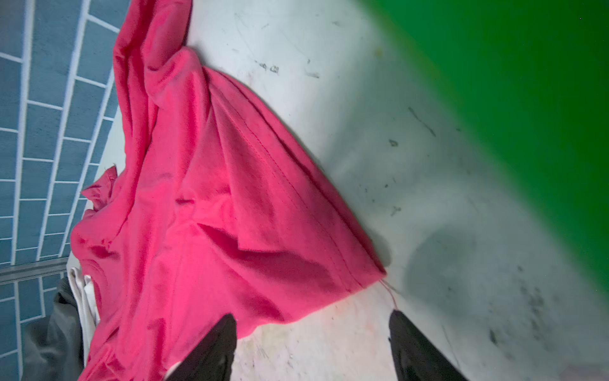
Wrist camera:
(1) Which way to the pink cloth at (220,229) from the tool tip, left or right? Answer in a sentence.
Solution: The side of the gripper that the pink cloth at (220,229) is on is the left.
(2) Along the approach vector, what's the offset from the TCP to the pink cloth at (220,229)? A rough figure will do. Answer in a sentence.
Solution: The approach-axis offset between the TCP and the pink cloth at (220,229) is 3 inches.
